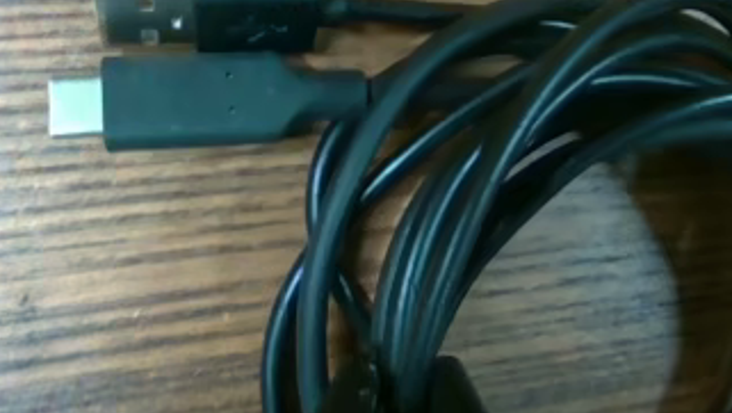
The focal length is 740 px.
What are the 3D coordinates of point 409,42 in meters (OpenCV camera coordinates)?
(0.007, -0.025, 0.110)

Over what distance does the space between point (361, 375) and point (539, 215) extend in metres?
0.045

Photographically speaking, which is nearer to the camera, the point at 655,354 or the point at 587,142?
the point at 587,142

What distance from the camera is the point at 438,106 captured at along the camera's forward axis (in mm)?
107

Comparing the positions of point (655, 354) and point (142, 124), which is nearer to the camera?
point (142, 124)

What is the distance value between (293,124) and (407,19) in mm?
25

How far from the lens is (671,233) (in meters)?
0.122

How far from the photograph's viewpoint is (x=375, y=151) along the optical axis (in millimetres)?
99

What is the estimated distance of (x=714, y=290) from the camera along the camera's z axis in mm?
125

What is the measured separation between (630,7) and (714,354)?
0.211 ft

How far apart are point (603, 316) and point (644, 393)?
0.015 meters

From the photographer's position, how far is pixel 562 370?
120 millimetres

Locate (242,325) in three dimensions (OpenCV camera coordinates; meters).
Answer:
(-0.017, 0.017, 0.110)

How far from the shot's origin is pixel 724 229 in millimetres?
124

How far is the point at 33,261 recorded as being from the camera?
0.104 metres

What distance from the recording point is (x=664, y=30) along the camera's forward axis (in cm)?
10.2

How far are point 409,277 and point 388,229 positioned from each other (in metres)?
0.018

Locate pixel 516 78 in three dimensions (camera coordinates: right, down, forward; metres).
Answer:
(0.021, -0.018, 0.102)

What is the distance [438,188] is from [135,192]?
4.3 centimetres

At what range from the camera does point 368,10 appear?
106mm
